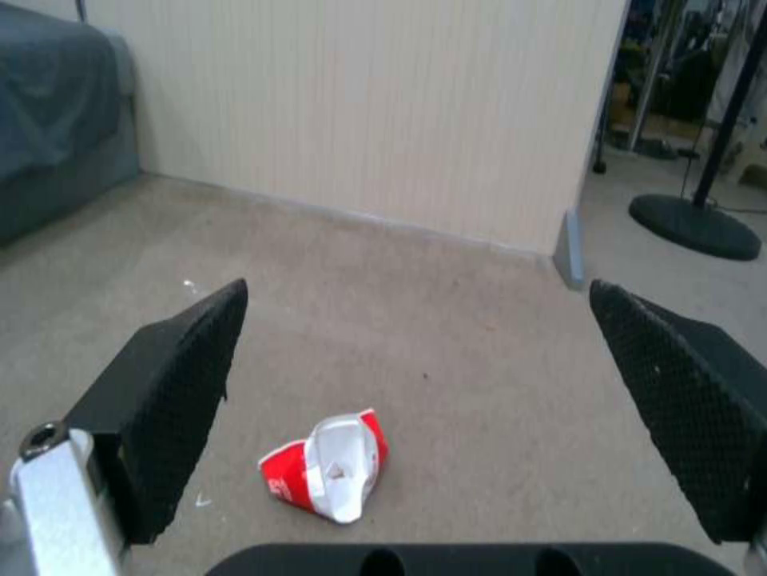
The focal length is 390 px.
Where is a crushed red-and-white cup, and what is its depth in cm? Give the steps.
Pixel: (323, 473)
Opposite edges: (282, 499), (387, 446)
Apparent size = √((387 - 282)² + (499 - 446)²) = 118 px
True size ≈ 14.2 cm
Depth = focal length × true size / apparent size = 390 × 14.2 / 118 = 46.9 cm
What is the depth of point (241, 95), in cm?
107.0
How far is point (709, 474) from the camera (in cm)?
8.3
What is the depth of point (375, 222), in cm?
112.3
